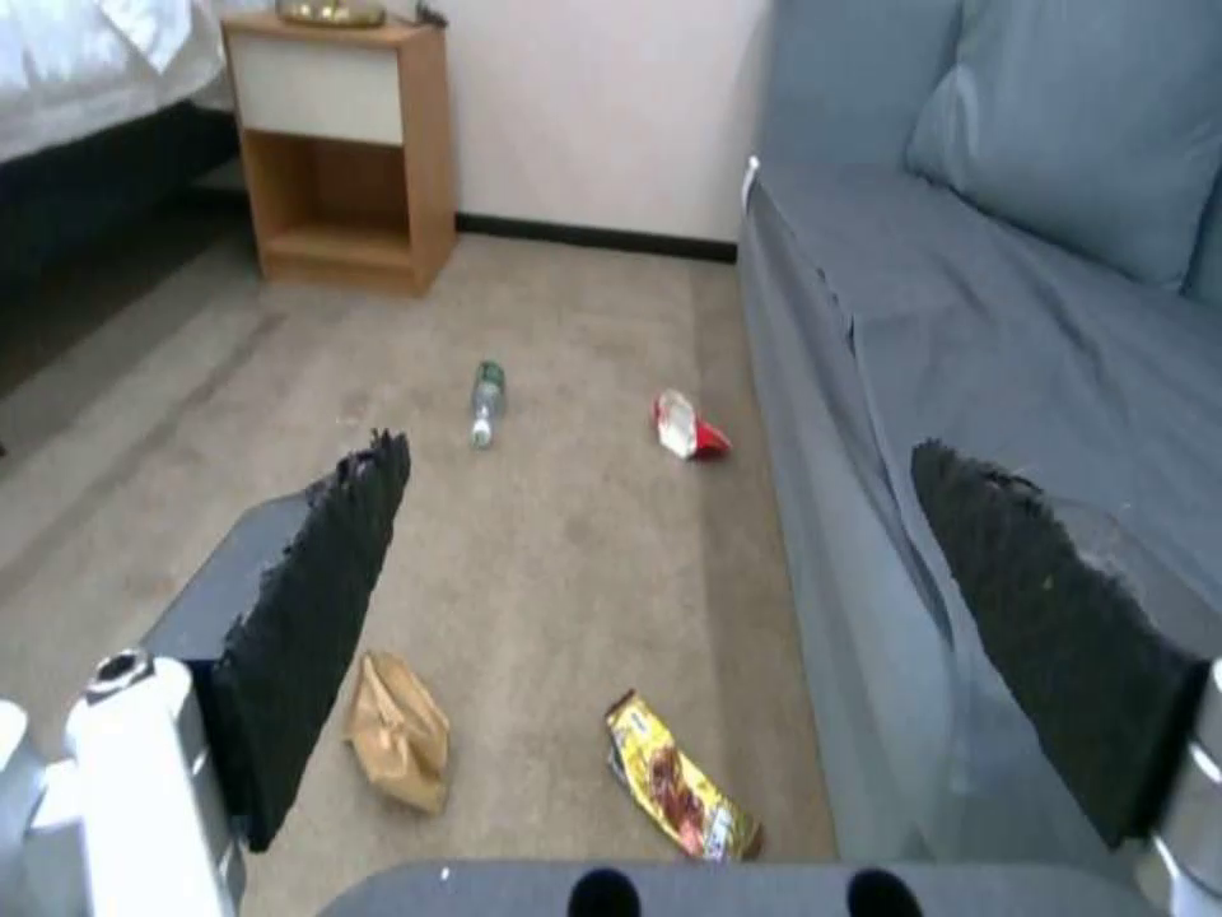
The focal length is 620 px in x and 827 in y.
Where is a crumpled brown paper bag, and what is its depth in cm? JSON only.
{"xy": [400, 730], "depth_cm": 67.0}
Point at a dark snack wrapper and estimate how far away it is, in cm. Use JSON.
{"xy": [682, 778], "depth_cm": 72.4}
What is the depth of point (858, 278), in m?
0.933
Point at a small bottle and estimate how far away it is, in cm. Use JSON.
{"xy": [485, 398], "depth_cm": 118.7}
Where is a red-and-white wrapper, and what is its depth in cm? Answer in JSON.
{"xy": [688, 427], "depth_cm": 117.7}
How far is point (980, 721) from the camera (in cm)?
42.4
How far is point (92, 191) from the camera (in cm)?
115.4
